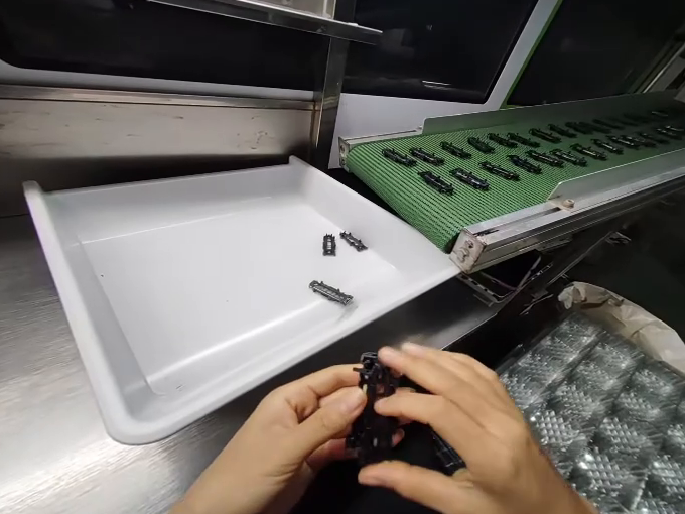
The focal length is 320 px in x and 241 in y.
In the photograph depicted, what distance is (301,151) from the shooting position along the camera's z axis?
690mm

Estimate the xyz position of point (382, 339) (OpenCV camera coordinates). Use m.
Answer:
(0.075, 0.194, 0.601)

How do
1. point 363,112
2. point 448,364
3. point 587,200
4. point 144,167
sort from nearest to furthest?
point 448,364, point 587,200, point 144,167, point 363,112

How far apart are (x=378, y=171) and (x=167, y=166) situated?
0.396 m

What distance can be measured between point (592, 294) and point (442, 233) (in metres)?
0.887

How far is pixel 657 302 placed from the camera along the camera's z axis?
5.755 feet

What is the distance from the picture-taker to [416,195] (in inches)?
16.99

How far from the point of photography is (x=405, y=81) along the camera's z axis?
3.069 ft

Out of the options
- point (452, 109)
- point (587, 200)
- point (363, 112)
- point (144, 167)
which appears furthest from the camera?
point (452, 109)

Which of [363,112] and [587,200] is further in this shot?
[363,112]

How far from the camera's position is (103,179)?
0.577 meters

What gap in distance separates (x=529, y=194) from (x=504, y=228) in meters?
0.116

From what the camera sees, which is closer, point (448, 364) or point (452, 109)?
point (448, 364)

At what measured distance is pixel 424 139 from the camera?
53.9cm

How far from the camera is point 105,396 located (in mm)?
271

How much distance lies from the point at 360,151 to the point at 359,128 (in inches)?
8.27

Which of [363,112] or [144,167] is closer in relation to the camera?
[144,167]

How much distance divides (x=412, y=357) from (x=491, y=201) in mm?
306

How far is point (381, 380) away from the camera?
230 millimetres

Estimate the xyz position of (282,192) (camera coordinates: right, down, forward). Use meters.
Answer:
(-0.115, -0.169, 0.623)

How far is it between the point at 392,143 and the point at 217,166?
0.352 metres

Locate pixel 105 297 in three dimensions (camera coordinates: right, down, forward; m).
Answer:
(-0.290, 0.062, 0.457)

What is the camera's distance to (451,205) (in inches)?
15.65
